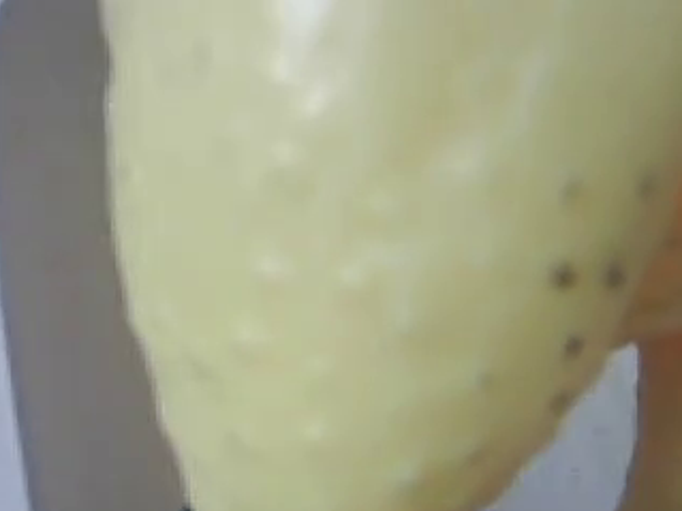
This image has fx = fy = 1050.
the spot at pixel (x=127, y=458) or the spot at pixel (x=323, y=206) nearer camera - The spot at pixel (x=323, y=206).
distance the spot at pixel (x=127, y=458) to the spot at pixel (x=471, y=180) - 0.161 metres.
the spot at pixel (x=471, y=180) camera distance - 0.061 metres.
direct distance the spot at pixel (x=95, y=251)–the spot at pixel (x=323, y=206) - 0.170 metres.
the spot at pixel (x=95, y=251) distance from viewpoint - 0.223 metres.
